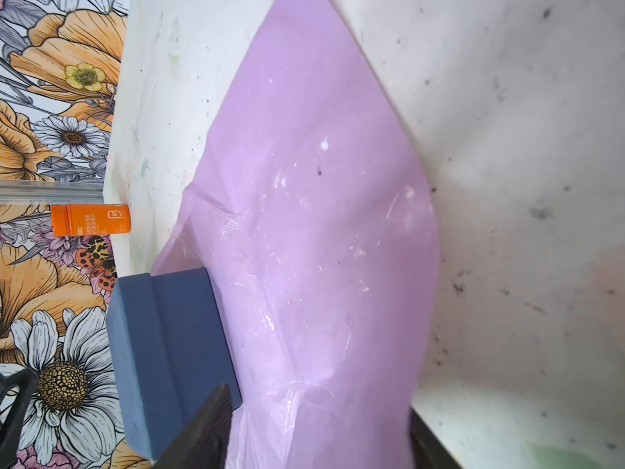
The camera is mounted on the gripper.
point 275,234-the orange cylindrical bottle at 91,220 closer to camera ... Point 275,234
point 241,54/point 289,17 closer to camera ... Point 289,17
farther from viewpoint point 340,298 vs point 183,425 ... Point 183,425
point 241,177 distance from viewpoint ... 20.1 centimetres
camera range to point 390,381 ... 12.4 centimetres
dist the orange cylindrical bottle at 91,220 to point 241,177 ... 41.2 centimetres
